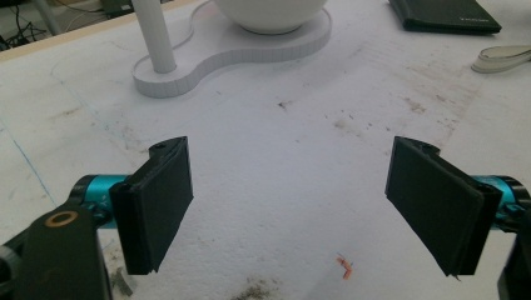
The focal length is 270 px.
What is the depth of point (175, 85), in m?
0.237
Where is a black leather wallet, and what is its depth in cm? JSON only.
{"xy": [432, 15], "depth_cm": 33.5}
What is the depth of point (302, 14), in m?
0.264
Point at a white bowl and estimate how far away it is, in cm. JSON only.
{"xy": [268, 16], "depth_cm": 25.9}
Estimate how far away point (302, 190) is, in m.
0.176
